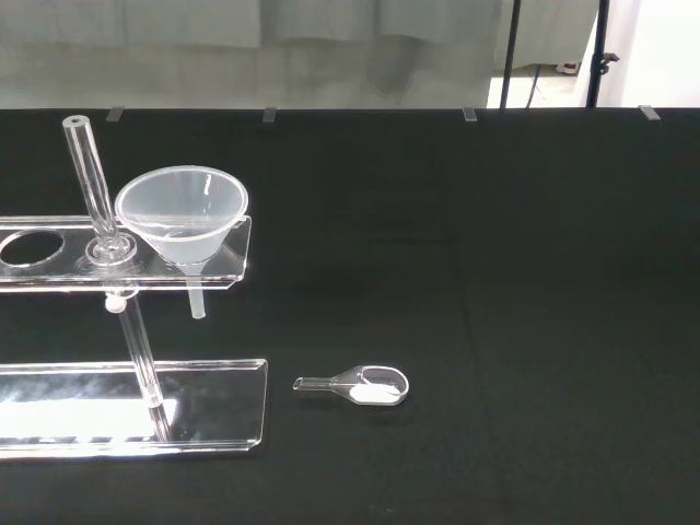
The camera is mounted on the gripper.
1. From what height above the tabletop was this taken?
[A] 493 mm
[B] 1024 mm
[A] 493 mm
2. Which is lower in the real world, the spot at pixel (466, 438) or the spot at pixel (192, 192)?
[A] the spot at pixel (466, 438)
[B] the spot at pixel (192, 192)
[A] the spot at pixel (466, 438)
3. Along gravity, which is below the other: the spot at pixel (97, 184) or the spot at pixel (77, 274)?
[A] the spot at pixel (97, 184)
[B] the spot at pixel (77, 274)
[B] the spot at pixel (77, 274)
